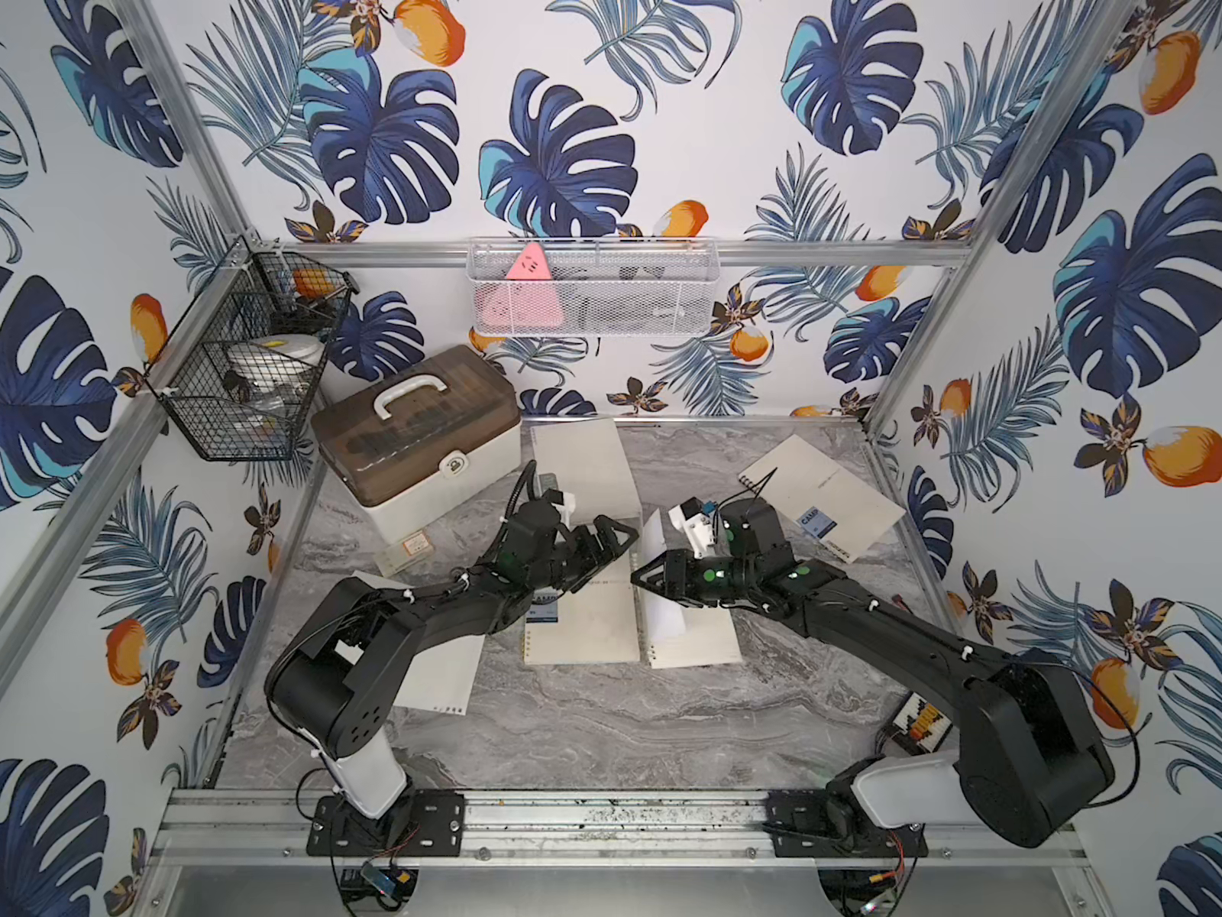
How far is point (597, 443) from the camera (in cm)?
119.8
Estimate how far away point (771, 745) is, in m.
0.833
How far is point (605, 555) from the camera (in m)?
0.800
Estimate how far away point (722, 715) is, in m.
0.855
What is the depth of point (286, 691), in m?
0.482
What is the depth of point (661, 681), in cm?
88.8
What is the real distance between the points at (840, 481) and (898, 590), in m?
0.247
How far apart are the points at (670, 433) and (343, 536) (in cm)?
68.8
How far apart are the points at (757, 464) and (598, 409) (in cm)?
36.0
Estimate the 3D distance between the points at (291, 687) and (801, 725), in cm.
71.0
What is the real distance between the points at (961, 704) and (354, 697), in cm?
48.1
